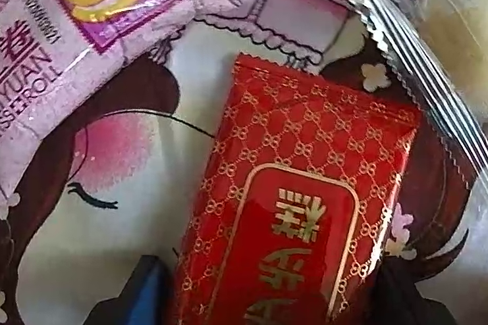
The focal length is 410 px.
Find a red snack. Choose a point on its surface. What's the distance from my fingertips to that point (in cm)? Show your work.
Where the fingertips would meet: at (265, 265), depth: about 13.1 cm
Red snack: at (306, 163), depth: about 11.4 cm
Ahead = object depth - fingertip depth = 11.4 - 13.1 = -1.7 cm
Right of the fingertips: about 1.2 cm
Down from the fingertips: about -3.4 cm
Straight-line distance = sqrt(ahead^2 + right^2 + down^2) = sqrt((-1.7)^2 + 1.2^2 + (-3.4)^2) = 4.0 cm
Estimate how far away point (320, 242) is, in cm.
10.9
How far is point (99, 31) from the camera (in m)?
0.10
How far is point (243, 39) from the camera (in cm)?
13.1
